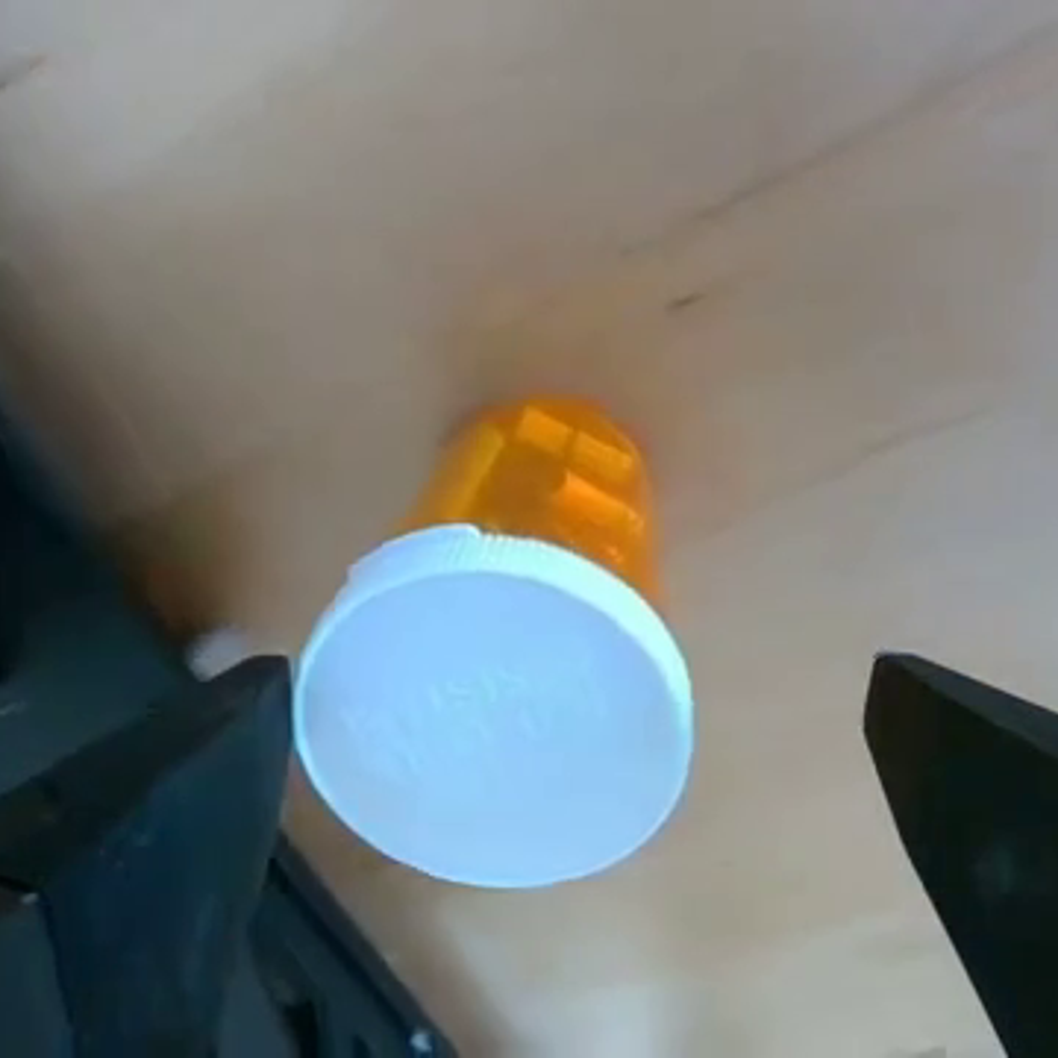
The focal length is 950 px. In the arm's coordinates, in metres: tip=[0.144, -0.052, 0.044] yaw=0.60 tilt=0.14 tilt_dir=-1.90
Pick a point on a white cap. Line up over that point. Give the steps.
White cap: pixel (492, 689)
Where the gripper would land: (572, 703)
Gap right in the image ≈ -0.008 m
Gap up in the image ≈ 0.009 m
Image right, in the arm's axes = (cos(yaw), sin(yaw)) = (cos(0.60), sin(0.60)) = (0.825, 0.565)
Image up, in the arm's axes = (-sin(yaw), cos(yaw)) = (-0.565, 0.825)
Move = gap right × image right + gap up × image up = -0.008 × (0.825, 0.565) + 0.009 × (-0.565, 0.825) = (-0.012, 0.003) m
Goal = tip + move = (0.144, -0.052) + (-0.012, 0.003) = (0.132, -0.049) m
Distance to move = √((-0.012)² + 0.003²) = 0.012 m
Lined up before the move (within 0.02 m)? 0.012 < 0.02, so yes
